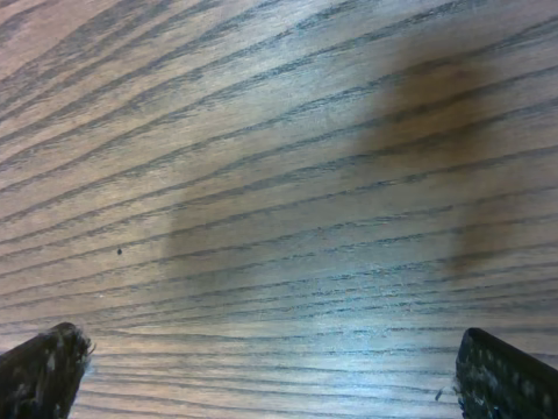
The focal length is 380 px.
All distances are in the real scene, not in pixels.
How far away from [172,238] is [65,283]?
59 millimetres

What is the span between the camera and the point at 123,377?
0.17 m

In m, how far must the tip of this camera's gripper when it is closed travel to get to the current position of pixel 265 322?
0.04

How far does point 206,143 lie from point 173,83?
21mm

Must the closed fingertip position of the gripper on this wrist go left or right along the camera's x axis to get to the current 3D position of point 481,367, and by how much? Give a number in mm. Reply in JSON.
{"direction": "right", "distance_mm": 47}

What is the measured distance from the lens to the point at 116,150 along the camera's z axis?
12.8 cm

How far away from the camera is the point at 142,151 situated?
0.413 feet

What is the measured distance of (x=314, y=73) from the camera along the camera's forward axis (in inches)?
4.11

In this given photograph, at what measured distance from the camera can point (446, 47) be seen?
95 millimetres

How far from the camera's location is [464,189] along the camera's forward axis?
0.347ft

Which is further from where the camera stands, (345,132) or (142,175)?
(142,175)

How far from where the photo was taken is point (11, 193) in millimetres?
146

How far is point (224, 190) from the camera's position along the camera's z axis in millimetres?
124

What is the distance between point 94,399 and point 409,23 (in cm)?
20.4

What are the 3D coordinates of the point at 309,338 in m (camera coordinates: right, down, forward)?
(0.011, 0.047, 0.137)

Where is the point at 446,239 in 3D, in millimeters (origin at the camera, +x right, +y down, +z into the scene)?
(50, 9, 112)

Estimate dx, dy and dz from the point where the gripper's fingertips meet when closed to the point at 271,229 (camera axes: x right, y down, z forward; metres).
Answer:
(-0.002, -0.028, 0.030)

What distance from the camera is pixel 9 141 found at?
0.14 meters

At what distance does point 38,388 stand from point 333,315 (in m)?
0.09

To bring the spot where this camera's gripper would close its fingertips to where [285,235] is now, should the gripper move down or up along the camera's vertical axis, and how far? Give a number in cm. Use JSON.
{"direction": "up", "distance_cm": 2.6}

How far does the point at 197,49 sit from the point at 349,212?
6.6cm

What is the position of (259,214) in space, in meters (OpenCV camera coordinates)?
(-0.006, 0.002, 0.124)

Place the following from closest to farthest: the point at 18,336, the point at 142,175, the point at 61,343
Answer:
1. the point at 61,343
2. the point at 142,175
3. the point at 18,336

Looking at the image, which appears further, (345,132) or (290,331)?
(290,331)

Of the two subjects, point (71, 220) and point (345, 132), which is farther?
point (71, 220)

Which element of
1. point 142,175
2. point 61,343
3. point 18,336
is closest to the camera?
point 61,343

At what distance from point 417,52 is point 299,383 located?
0.12m
